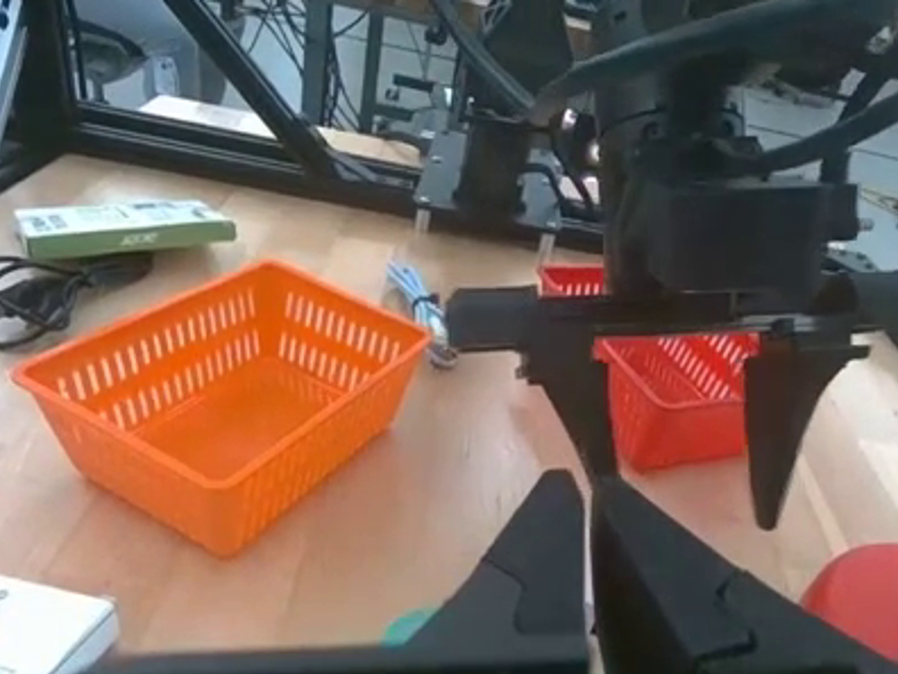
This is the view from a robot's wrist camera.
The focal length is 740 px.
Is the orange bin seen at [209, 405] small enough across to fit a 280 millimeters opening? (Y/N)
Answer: Y
